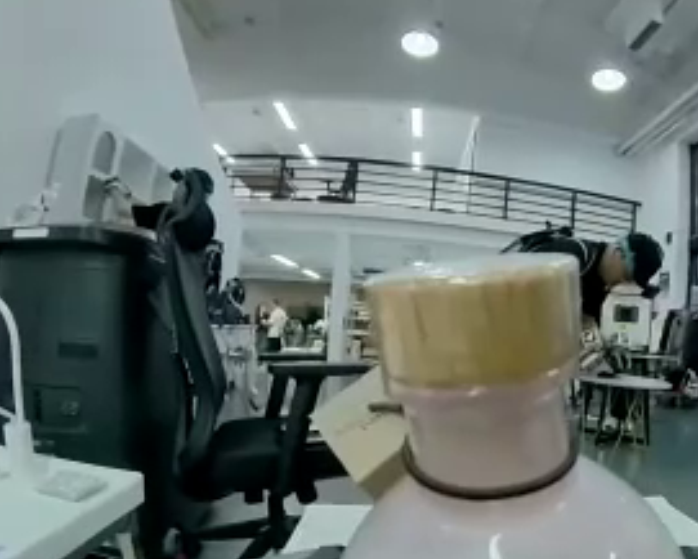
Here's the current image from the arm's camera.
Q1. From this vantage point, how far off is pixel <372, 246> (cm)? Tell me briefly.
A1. Pixel <372, 246> has a depth from the camera of 615.2 centimeters.

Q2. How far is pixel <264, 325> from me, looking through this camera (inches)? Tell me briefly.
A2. Relative to the camera, pixel <264, 325> sits at a depth of 255.9 inches.

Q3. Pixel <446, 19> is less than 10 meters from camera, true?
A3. yes

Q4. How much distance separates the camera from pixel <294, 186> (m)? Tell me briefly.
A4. Along the camera's viewing axis, pixel <294, 186> is 6.817 meters out.

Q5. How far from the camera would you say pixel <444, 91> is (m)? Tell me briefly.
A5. The camera sees pixel <444, 91> at a depth of 6.097 meters.

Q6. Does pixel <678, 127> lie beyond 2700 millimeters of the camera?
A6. yes

